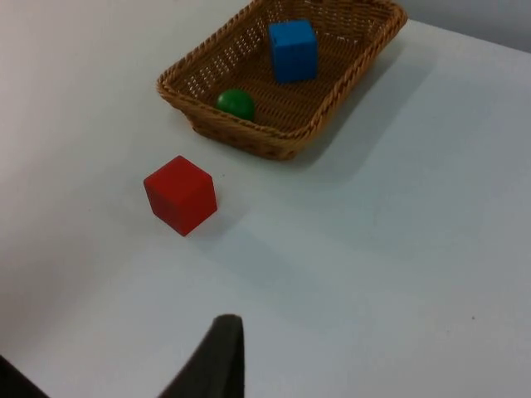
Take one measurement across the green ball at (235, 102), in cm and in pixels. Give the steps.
True size ≈ 4.2 cm
Endpoints: (219, 95), (255, 110)
Size in pixels = √((255 − 219)² + (110 − 95)²) = 39 px
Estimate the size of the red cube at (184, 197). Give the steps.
True size ≈ 6.5 cm
Endpoints: (161, 168), (202, 221)
Size in pixels = √((202 − 161)² + (221 − 168)²) = 67 px
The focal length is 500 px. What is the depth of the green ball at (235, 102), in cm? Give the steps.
Distance = focal length × true size / size in pixels = 500 × 4.2 / 39 = 53.8 cm
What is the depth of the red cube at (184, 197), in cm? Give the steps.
Distance = focal length × true size / size in pixels = 500 × 6.5 / 67 = 48.5 cm
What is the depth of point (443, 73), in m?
0.65
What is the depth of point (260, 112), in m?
0.59
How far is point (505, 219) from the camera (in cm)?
49.1
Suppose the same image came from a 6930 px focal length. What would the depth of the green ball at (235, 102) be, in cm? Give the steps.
Distance = focal length × true size / size in pixels = 6930 × 4.2 / 39 = 746.3 cm
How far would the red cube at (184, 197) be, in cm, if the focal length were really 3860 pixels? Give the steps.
Distance = focal length × true size / size in pixels = 3860 × 6.5 / 67 = 374.5 cm
